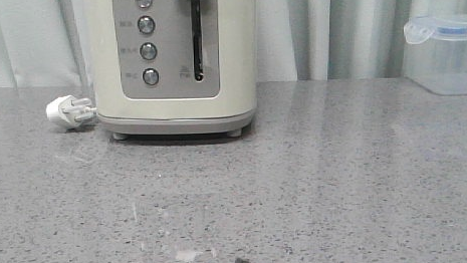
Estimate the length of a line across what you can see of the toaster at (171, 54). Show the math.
Physical span ≈ 13.9 cm
Edge pixels: (91, 54), (254, 54)
Apparent span = 254 - 91 = 163 px
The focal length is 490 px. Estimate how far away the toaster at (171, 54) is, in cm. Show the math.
Distance = focal length * physical span / apparent span = 490 * 13.9 / 163 = 41.8 cm
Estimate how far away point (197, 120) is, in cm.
43.0
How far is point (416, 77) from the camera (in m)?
0.640
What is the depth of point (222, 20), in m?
0.401
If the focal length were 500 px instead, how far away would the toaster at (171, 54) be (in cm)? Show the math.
Distance = focal length * physical span / apparent span = 500 * 13.9 / 163 = 42.6 cm
